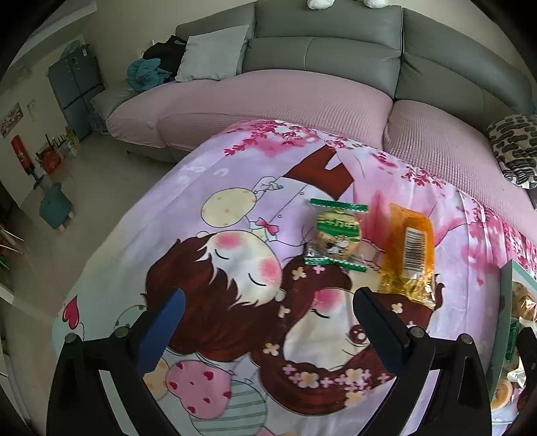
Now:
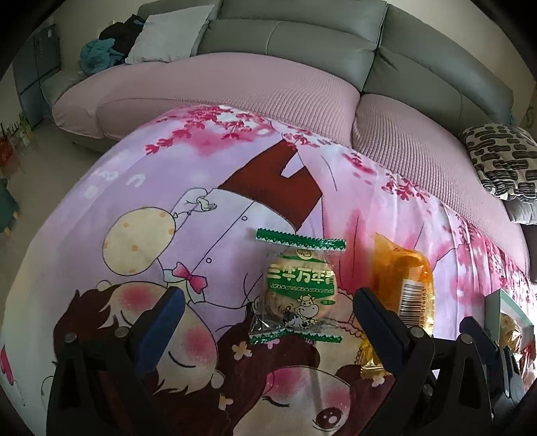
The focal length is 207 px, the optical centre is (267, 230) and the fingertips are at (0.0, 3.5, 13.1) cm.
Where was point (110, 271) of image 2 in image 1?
[207, 225]
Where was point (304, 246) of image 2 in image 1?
[339, 207]
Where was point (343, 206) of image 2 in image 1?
[369, 188]
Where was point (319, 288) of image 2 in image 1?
[349, 231]
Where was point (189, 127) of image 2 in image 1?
[255, 137]
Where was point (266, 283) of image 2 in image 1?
[316, 225]
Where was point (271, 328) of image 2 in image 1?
[318, 255]
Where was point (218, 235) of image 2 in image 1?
[285, 202]
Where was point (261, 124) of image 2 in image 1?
[309, 134]
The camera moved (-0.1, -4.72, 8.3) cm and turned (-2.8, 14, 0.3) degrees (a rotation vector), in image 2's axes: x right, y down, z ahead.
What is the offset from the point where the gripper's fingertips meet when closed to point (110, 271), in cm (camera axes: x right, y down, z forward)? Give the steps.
Same point in image 1: (207, 225)
Lens distortion: too large to triangulate
Depth ≈ 12.3 cm
Right of the camera ≈ -12.2 cm
Down from the camera ≈ 3.2 cm
Offset = (right, down, depth) − fingertips = (-12.2, 3.2, 12.3) − (0.0, 3.5, 13.1) = (-12.2, -0.3, -0.8) cm
Between the fingers? no
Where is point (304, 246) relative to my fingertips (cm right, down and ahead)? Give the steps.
Same point in image 1: (339, 207)
Lens distortion: small
With the camera's turn undone = (339, 207) rotated by (2.8, -14, -0.3) degrees = (286, 198)
Parallax in y = 198 − 246 = -48 px
Pixels from centre = 198 − 230 = -32 px
Depth = (focal length × move down − pixels from centre × move ahead) / parallax = (207 × (-4.72) − (-32) × 8.3) / (-48) = (-977.04 − (-265.6)) / (-48) = -711.44 / (-48) = 14.8 cm
Right of the camera = (x − centre x) × depth / focal length = (304 − 267) × 14.8 / 207 = 2.6 cm
Down from the camera = (y − centre y) × depth / focal length = (246 − 230) × 14.8 / 207 = 1.1 cm
Offset = (right, down, depth) − fingertips = (2.6, 1.1, 14.8) − (0.0, 3.5, 13.1) = (2.6, -2.4, 1.7) cm
Between the fingers? no
